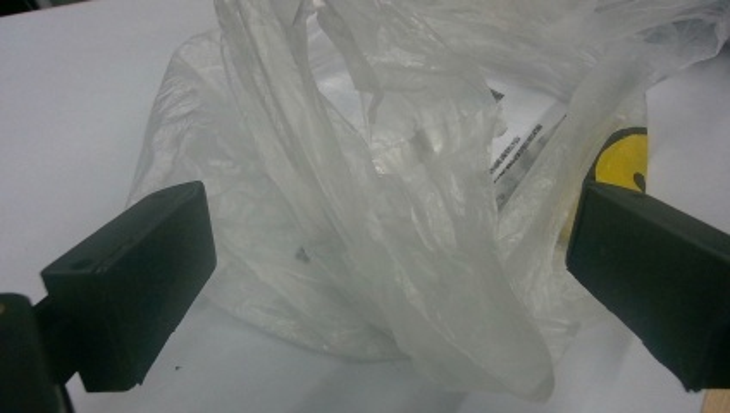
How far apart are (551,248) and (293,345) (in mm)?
103

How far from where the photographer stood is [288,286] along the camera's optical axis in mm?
159

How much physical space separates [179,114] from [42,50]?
19.6cm

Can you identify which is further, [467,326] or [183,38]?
[183,38]

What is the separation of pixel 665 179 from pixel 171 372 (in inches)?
11.03

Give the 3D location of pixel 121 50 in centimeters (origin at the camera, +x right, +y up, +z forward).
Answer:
(-18.8, 12.1, 28.6)

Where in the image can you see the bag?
[388, 172]

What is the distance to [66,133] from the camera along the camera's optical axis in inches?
8.45

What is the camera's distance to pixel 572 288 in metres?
0.13

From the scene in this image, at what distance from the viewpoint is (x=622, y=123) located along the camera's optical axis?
0.20 metres

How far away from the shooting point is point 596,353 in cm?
14.9

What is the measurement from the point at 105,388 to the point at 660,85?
16.16 inches

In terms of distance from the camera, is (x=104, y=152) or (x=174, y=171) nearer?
(x=174, y=171)

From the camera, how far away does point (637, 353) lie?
0.15 m

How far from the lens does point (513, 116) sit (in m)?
0.26

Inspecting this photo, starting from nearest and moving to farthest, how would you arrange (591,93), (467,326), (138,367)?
(138,367) → (467,326) → (591,93)

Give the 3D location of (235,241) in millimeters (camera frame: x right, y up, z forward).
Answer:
(-59, -16, 170)

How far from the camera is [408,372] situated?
138 mm
